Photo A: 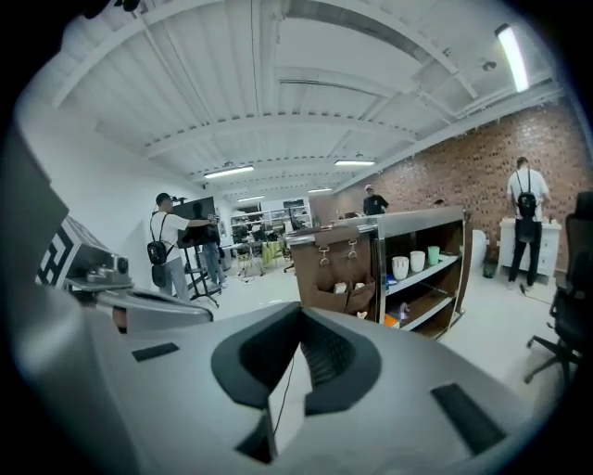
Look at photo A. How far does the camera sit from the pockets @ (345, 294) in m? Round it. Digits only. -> 0.4
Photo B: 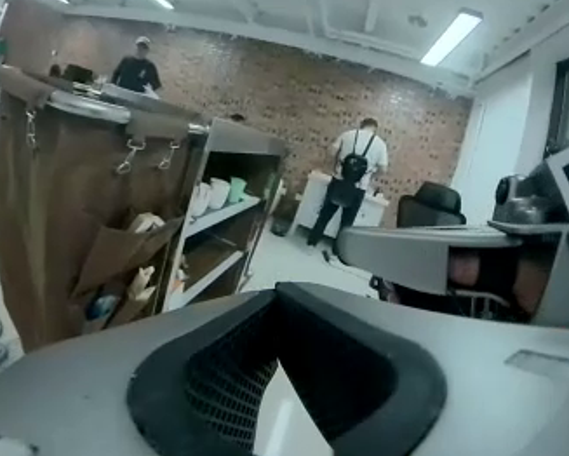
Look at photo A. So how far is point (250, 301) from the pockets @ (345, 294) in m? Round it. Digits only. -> 2.1
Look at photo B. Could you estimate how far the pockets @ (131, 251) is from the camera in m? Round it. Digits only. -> 0.4
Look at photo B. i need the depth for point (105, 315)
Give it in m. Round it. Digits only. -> 0.4
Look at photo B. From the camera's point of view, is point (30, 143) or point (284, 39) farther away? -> point (284, 39)
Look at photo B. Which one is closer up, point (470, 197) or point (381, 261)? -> point (381, 261)
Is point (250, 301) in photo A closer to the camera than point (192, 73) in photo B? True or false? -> true
